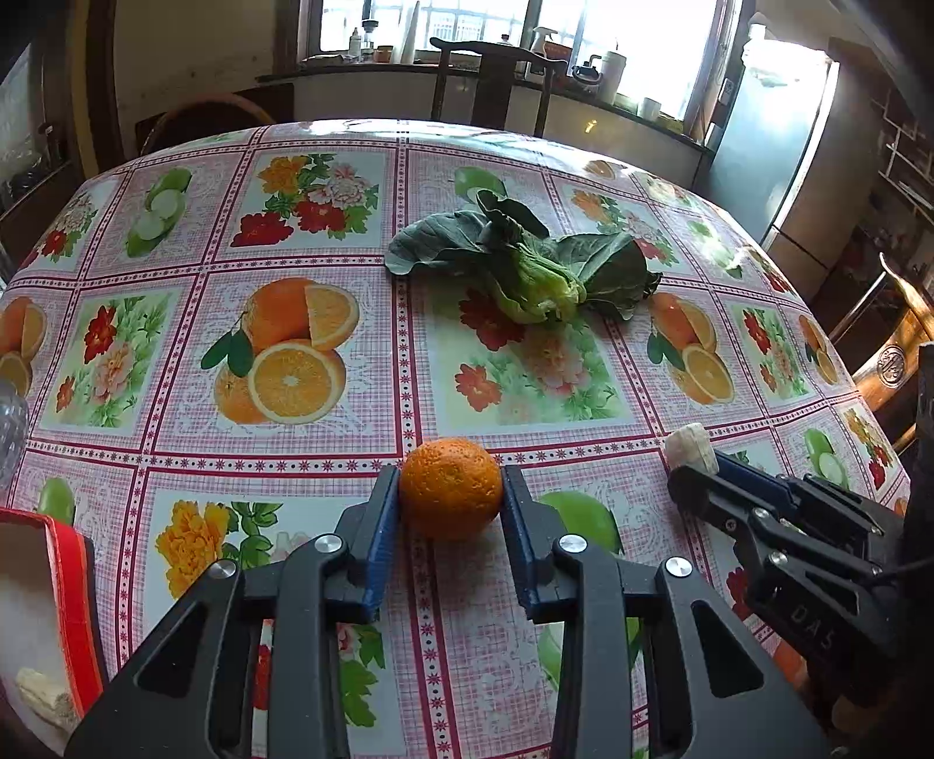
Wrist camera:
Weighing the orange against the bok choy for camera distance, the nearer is the orange.
